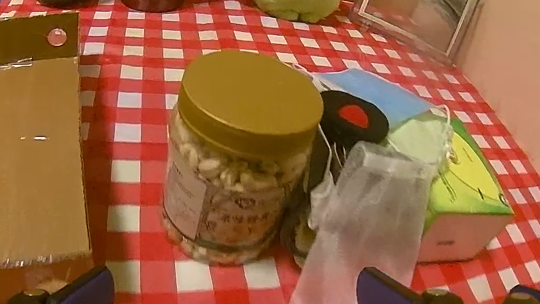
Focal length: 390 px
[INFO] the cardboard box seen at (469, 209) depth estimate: 271 mm
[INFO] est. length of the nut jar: 162 mm
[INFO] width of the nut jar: 90 mm
